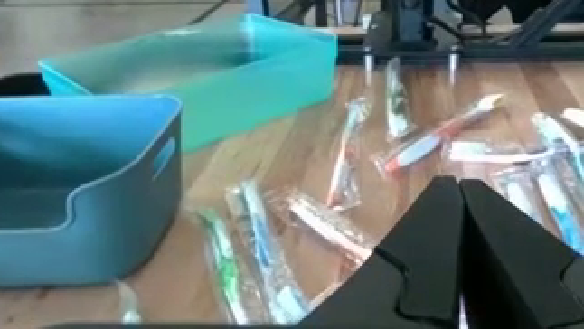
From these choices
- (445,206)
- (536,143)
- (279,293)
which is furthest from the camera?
(536,143)

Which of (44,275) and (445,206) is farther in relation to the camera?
(44,275)

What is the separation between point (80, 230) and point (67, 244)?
14 mm

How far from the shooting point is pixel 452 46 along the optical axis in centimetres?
71.9

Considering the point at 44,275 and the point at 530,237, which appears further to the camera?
the point at 44,275

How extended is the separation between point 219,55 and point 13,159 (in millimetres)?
319

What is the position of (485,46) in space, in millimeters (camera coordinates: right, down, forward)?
(249, -152, 718)

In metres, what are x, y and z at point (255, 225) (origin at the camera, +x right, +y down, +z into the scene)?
(-0.023, 0.043, 0.437)

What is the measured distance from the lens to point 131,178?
38.3 centimetres

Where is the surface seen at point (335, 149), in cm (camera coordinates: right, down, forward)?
(4.2, -1.5, 54.8)

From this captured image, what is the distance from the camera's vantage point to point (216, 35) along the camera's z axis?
0.774 meters

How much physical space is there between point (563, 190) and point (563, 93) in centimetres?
22.5

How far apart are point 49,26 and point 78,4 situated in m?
0.678

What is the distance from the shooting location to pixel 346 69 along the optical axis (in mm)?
742

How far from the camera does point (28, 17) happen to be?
4855mm

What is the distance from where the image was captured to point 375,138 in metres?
0.558

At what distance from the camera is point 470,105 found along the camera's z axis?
1.950 feet

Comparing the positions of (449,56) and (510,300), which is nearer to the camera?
(510,300)

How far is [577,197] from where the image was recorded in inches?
16.26

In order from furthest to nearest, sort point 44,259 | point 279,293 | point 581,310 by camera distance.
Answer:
point 44,259 → point 279,293 → point 581,310

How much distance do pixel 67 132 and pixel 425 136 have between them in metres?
0.303

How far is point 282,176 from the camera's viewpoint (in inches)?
20.21
